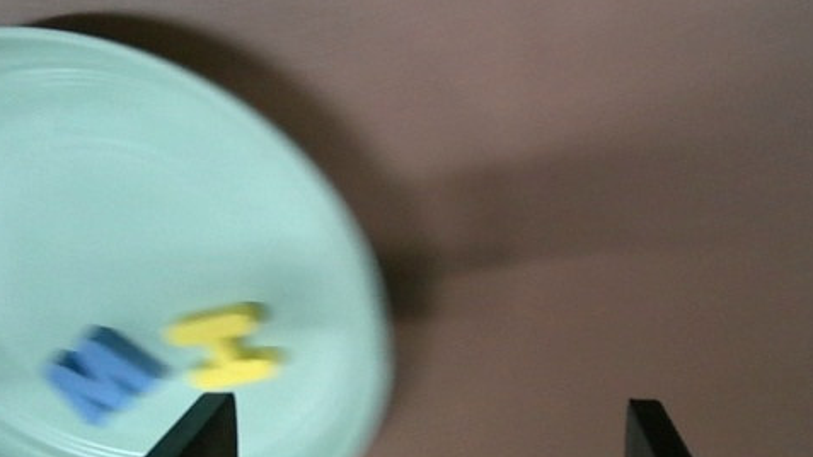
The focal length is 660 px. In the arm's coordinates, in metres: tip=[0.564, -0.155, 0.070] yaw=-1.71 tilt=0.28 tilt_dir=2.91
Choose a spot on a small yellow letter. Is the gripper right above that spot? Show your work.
Small yellow letter: at (217, 328)
Where the gripper would land: (449, 285)
Offset right in the picture ≈ -0.081 m
Offset up in the picture ≈ -0.011 m
Picture right, in the arm's axes = (cos(yaw), sin(yaw)) = (cos(-1.71), sin(-1.71)) = (-0.139, -0.990)
Picture up, in the arm's axes = (-sin(yaw), cos(yaw)) = (0.990, -0.139)
Move = offset right · picture right + offset up · picture up = -0.081 · (-0.139, -0.990) + (-0.011) · (0.990, -0.139) = (0.000, 0.082) m
Goal = tip + move = (0.564, -0.155) + (0.000, 0.082) = (0.564, -0.073) m
Length of the move = √(0.000² + 0.082²) = 0.082 m
Lined up (within 0.02 m)? 0.082 ≥ 0.02, so no
